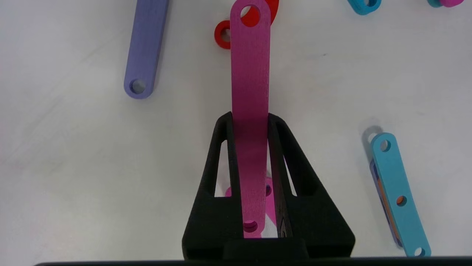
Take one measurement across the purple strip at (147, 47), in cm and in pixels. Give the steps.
True size ~ 1.9 cm
Edges: (130, 45), (160, 50)
Size in the image = sqrt((160 - 130)**2 + (50 - 45)**2) = 30 px
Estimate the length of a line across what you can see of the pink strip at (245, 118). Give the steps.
True size ~ 1.7 cm
Edges: (232, 118), (267, 118)
Size in the image = 267 - 232 = 35 px
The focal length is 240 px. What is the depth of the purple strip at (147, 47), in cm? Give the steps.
Depth = focal length * true size / size in the image = 240 * 1.9 / 30 = 15.2 cm
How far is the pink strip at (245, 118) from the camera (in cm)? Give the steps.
Depth = focal length * true size / size in the image = 240 * 1.7 / 35 = 11.7 cm
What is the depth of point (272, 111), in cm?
17.8
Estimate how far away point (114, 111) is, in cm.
16.4
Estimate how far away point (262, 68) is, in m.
0.112
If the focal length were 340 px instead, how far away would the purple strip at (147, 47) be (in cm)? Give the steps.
Depth = focal length * true size / size in the image = 340 * 1.9 / 30 = 21.5 cm
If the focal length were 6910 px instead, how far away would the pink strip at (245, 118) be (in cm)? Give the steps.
Depth = focal length * true size / size in the image = 6910 * 1.7 / 35 = 335.6 cm
